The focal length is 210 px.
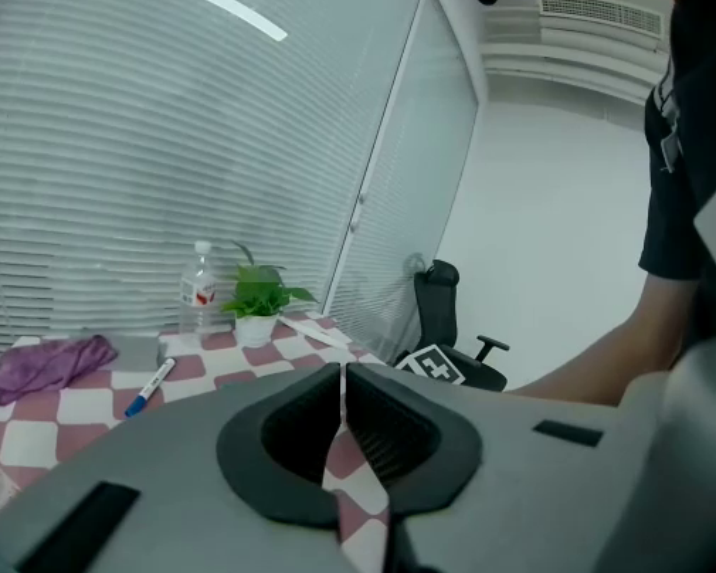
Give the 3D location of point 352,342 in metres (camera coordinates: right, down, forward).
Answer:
(-0.016, 0.171, 0.648)

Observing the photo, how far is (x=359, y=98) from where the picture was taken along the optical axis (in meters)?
0.54

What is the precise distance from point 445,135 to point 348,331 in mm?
1302

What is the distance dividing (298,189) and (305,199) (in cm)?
3.9

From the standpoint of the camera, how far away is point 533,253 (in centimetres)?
138.4

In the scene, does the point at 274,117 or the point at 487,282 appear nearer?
the point at 274,117

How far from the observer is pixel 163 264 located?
14.14 inches

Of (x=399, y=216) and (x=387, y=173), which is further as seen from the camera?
(x=399, y=216)

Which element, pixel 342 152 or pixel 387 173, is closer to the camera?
pixel 342 152

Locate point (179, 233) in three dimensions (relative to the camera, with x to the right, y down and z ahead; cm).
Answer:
(-38.4, -10.5, 36.1)

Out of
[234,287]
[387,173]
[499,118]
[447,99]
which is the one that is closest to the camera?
[234,287]

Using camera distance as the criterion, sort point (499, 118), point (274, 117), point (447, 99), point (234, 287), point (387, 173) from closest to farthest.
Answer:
point (274, 117) < point (234, 287) < point (387, 173) < point (447, 99) < point (499, 118)

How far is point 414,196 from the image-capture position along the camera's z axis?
41.71 inches

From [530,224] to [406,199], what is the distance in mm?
1160

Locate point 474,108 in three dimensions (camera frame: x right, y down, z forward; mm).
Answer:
(1020, -1457, 1321)

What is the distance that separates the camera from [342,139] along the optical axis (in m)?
0.57

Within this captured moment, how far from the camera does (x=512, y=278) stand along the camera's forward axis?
1471 mm

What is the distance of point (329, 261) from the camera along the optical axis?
766 mm

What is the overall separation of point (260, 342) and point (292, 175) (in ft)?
1.45

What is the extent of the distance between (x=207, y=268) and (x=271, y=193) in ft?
0.83

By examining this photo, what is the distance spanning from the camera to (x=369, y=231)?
0.87 meters

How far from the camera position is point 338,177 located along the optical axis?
0.63 m

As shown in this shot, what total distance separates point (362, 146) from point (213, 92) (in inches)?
19.57
